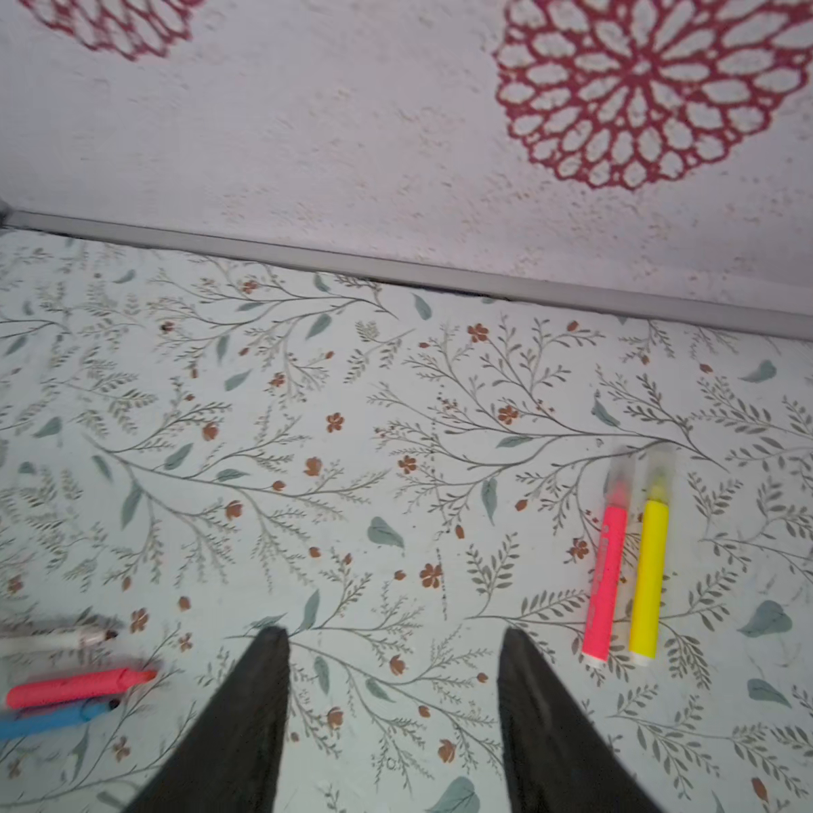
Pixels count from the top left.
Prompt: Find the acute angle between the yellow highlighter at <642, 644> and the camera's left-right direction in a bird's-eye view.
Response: 71 deg.

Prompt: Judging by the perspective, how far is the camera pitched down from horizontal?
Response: 67 deg.

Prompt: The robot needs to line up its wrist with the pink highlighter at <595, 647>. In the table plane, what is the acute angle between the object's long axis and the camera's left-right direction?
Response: 72 deg.

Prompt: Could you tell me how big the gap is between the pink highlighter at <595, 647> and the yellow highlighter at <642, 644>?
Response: 1 centimetre.

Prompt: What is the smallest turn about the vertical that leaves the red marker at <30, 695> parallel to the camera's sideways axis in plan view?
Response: 9 deg.

